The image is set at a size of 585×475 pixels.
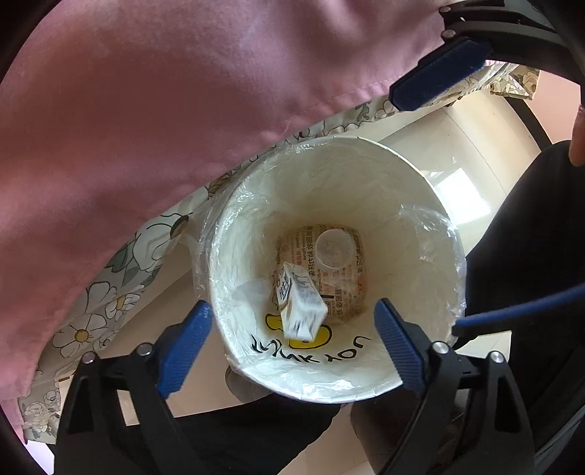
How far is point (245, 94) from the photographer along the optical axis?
0.185 feet

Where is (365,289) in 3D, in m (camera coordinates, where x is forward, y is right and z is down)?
(0.420, 0.138, 0.092)

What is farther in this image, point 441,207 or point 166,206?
point 441,207

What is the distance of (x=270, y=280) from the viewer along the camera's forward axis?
0.351 metres

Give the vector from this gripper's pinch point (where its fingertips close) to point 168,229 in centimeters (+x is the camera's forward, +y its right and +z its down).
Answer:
(2.8, -10.1, -4.5)

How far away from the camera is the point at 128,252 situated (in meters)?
0.120

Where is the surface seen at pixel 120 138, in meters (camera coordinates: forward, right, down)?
(0.040, -0.045, -0.027)

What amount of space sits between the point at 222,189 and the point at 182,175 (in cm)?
11.9

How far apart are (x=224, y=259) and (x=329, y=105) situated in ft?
0.510

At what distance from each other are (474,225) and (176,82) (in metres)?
0.722

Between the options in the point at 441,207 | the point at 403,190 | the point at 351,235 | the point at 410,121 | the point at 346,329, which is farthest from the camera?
the point at 410,121

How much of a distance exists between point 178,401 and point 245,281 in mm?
503

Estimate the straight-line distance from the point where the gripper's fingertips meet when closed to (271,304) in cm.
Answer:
21.7

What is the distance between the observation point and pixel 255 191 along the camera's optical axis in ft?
0.687

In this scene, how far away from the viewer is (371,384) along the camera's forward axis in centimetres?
17.3

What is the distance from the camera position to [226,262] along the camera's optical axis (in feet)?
0.657

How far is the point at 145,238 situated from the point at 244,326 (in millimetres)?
129

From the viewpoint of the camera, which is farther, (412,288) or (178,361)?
(412,288)

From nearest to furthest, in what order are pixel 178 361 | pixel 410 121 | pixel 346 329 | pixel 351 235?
pixel 178 361 < pixel 346 329 < pixel 351 235 < pixel 410 121

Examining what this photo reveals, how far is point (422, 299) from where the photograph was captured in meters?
0.212

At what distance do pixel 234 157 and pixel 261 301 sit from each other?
0.799 feet

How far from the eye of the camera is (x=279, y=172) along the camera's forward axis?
0.709 feet

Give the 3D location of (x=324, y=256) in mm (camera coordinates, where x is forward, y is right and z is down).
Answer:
(445, 59, 28)

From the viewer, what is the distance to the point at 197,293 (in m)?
0.177

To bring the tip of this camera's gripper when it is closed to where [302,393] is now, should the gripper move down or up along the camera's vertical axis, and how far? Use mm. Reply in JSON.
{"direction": "down", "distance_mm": 97}

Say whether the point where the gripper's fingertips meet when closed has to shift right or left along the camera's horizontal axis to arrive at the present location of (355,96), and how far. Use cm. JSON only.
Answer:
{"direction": "right", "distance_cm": 2.9}

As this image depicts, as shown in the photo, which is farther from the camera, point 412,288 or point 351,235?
point 351,235
